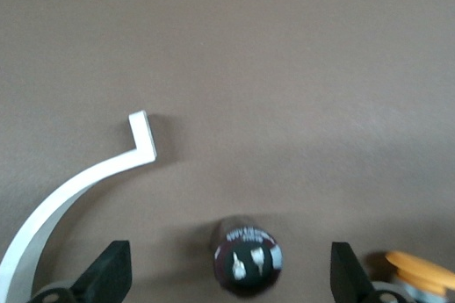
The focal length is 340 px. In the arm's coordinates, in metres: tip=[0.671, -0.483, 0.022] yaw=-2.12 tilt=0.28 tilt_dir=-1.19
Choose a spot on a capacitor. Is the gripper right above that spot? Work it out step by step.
Capacitor: at (248, 254)
Where the gripper would land: (230, 261)
Gap right in the picture ~ 0.004 m
Gap up in the picture ~ 0.009 m
Picture right, in the arm's axes = (cos(yaw), sin(yaw)) = (cos(-2.12), sin(-2.12)) = (-0.522, -0.853)
Picture up, in the arm's axes = (-sin(yaw), cos(yaw)) = (0.853, -0.522)
Move = gap right * picture right + gap up * picture up = 0.004 * (-0.522, -0.853) + 0.009 * (0.853, -0.522) = (0.006, -0.008) m
New position = tip + move = (0.671, -0.483) + (0.006, -0.008) = (0.677, -0.491) m
Length of the move = sqrt(0.006**2 + (-0.008)**2) = 0.010 m
Lined up (within 0.02 m)? 0.010 < 0.02, so yes
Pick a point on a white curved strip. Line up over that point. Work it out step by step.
White curved strip: at (66, 199)
Where the gripper would land: (230, 261)
Gap right in the picture ~ -0.077 m
Gap up in the picture ~ 0.032 m
Picture right, in the arm's axes = (cos(yaw), sin(yaw)) = (cos(-2.12), sin(-2.12)) = (-0.522, -0.853)
Picture up, in the arm's axes = (-sin(yaw), cos(yaw)) = (0.853, -0.522)
Move = gap right * picture right + gap up * picture up = -0.077 * (-0.522, -0.853) + 0.032 * (0.853, -0.522) = (0.067, 0.049) m
New position = tip + move = (0.671, -0.483) + (0.067, 0.049) = (0.738, -0.434) m
Length of the move = sqrt(0.067**2 + 0.049**2) = 0.083 m
Lined up before the move (within 0.02 m)? 0.083 >= 0.02, so no
